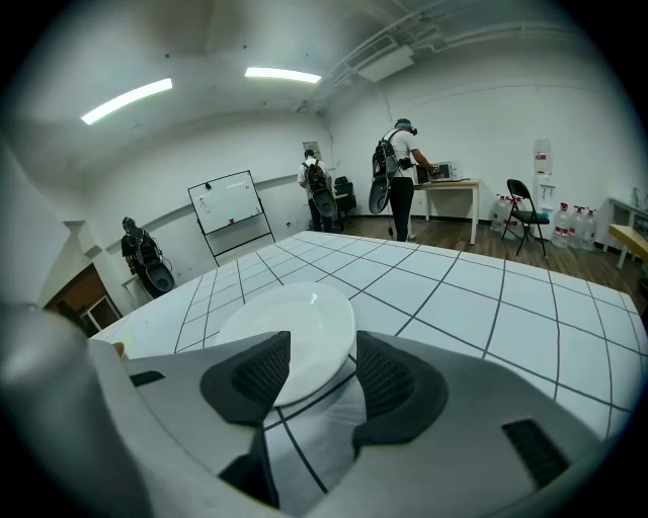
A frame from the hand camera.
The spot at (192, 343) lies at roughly 0.151 m from the camera.
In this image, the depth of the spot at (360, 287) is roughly 0.187 m.
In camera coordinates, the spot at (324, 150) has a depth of 3.614 m.
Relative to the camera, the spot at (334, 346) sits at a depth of 0.116 m.
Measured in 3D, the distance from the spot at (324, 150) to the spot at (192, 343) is 4.559 m.
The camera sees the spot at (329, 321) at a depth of 0.146 m.
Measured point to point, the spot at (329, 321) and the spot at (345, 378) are 0.057 m apart.
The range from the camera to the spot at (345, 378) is 0.098 m.
